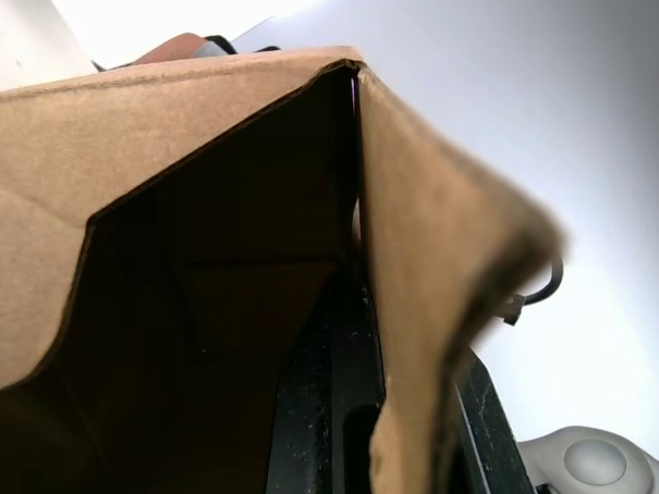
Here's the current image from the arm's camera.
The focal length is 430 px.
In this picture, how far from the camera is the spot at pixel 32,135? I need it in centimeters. About 5.4 cm.
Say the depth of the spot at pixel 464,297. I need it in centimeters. About 4.4 cm.
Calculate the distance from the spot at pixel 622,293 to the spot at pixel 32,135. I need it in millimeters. About 989 mm.
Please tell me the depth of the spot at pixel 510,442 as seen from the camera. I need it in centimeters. About 6.0 cm.
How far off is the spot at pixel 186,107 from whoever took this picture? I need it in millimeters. About 53 mm.
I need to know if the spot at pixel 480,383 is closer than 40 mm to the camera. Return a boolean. False
